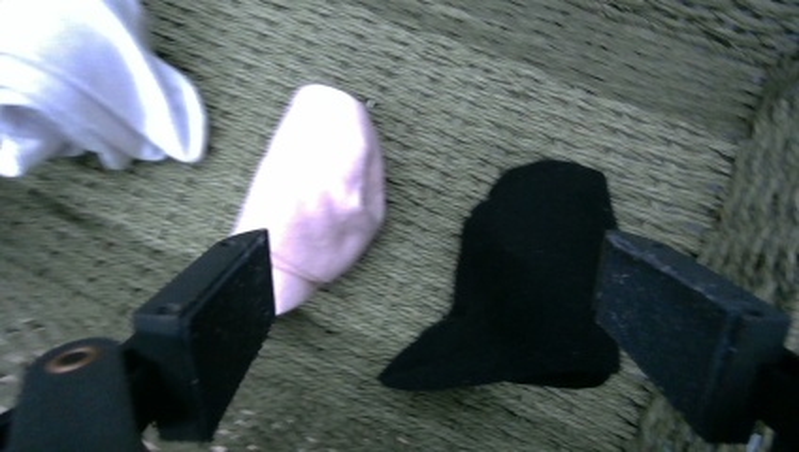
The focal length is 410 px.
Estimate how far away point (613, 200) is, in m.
0.21
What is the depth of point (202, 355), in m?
0.07
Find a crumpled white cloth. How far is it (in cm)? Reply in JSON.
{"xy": [85, 85], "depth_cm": 17.2}
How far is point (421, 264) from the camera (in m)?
0.21
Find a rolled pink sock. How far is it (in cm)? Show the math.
Location: (325, 189)
Edge pixels: (255, 176), (375, 234)
Size in pixels = √((375 - 255)² + (234 - 176)²) = 133 px
Real size ≈ 6.0 cm
Depth = focal length · real size / size in pixels = 410 · 6.0 / 133 = 18.5 cm
